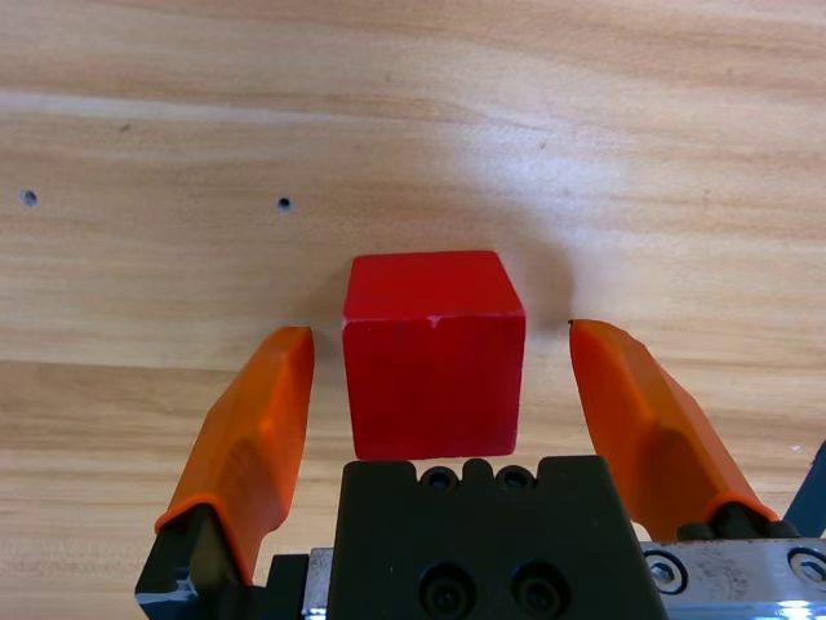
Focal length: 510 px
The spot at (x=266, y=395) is 4.7 centimetres above the table.
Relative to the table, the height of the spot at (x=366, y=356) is 4.4 centimetres.
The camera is 13.6 centimetres above the table.
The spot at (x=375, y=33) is 0.0 centimetres above the table.
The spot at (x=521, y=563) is 9.3 centimetres above the table.
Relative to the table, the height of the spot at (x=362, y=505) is 8.3 centimetres.
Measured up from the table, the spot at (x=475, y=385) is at 4.4 centimetres.
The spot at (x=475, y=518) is 8.6 centimetres above the table.
